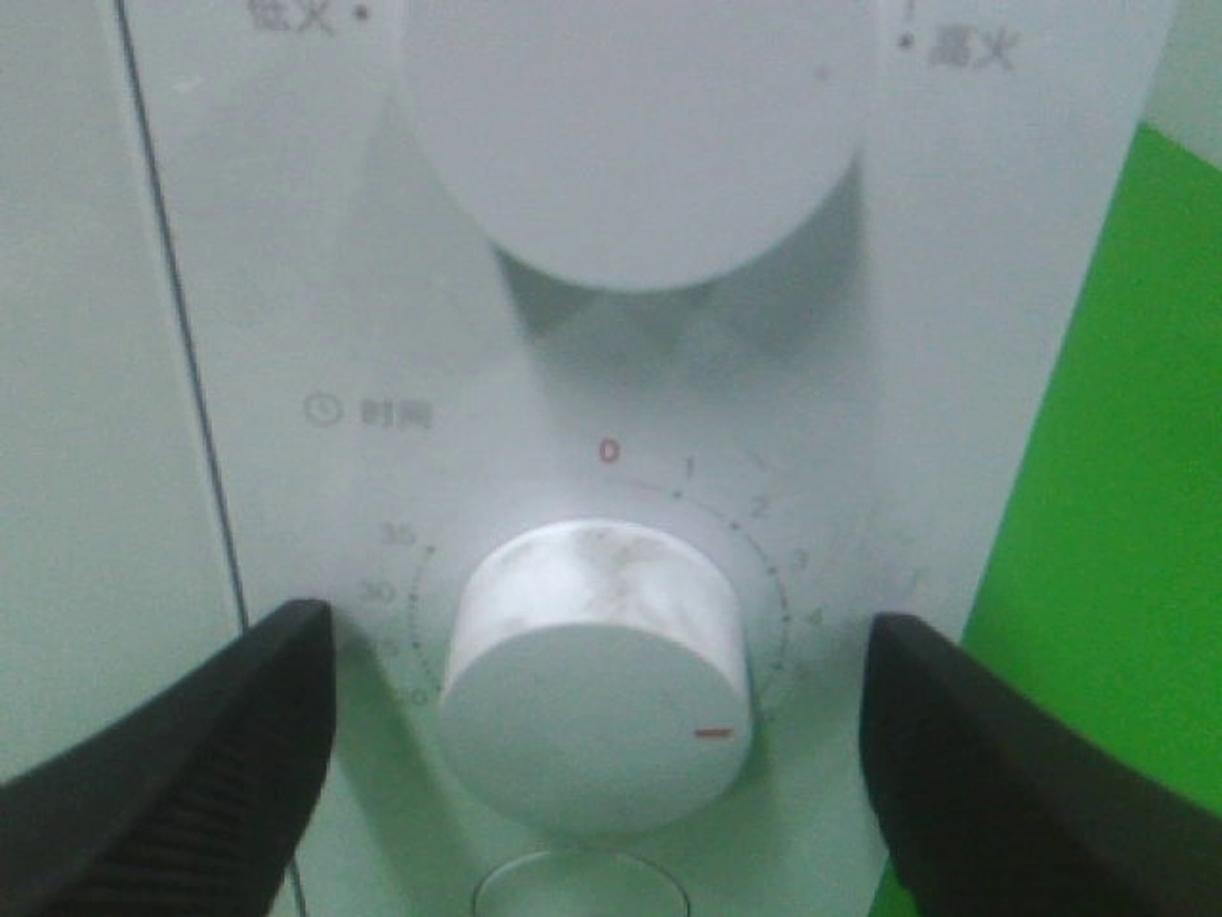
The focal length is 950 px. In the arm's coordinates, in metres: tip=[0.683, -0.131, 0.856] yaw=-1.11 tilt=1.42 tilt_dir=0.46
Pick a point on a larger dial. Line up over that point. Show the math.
Larger dial: at (631, 134)
Going straight down, the gripper lands at: (613, 670)
Error right in the image ≈ -0.004 m
Error up in the image ≈ -0.012 m, ignoring height (the point only appears above the landing spot because of the viewpoint)
Image right, in the arm's axes = (cos(yaw), sin(yaw)) = (cos(-1.11), sin(-1.11)) = (0.445, -0.896)
Image up, in the arm's axes = (-sin(yaw), cos(yaw)) = (0.896, 0.445)
Move = error right × image right + error up × image up = -0.004 × (0.445, -0.896) + (-0.012) × (0.896, 0.445) = (-0.013, -0.002) m
Goal = tip + move = (0.683, -0.131) + (-0.013, -0.002) = (0.670, -0.133) m
Length of the move = √((-0.013)² + (-0.002)²) = 0.013 m
Lined up before moving (within 0.02 m)? 0.013 < 0.02, so yes
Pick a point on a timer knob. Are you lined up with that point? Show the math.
Timer knob: at (596, 669)
Going straight down, the gripper lands at: (613, 670)
Error right in the image ≈ -0.003 m
Error up in the image ≈ -0.010 m
Image right, in the arm's axes = (cos(yaw), sin(yaw)) = (cos(-1.11), sin(-1.11)) = (0.445, -0.896)
Image up, in the arm's axes = (-sin(yaw), cos(yaw)) = (0.896, 0.445)
Move = error right × image right + error up × image up = -0.003 × (0.445, -0.896) + (-0.010) × (0.896, 0.445) = (-0.010, -0.002) m
Goal = tip + move = (0.683, -0.131) + (-0.010, -0.002) = (0.673, -0.133) m
Length of the move = √((-0.010)² + (-0.002)²) = 0.010 m
Lined up (within 0.02 m)? 0.010 < 0.02, so yes
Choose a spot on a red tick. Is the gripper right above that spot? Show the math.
Red tick: at (716, 732)
Going straight down, the gripper lands at: (613, 670)
Error right in the image ≈ 0.012 m
Error up in the image ≈ -0.010 m
Image right, in the arm's axes = (cos(yaw), sin(yaw)) = (cos(-1.11), sin(-1.11)) = (0.445, -0.896)
Image up, in the arm's axes = (-sin(yaw), cos(yaw)) = (0.896, 0.445)
Move = error right × image right + error up × image up = 0.012 × (0.445, -0.896) + (-0.010) × (0.896, 0.445) = (-0.004, -0.015) m
Goal = tip + move = (0.683, -0.131) + (-0.004, -0.015) = (0.679, -0.146) m
Length of the move = √((-0.004)² + (-0.015)²) = 0.016 m
Lined up (within 0.02 m)? 0.016 < 0.02, so yes
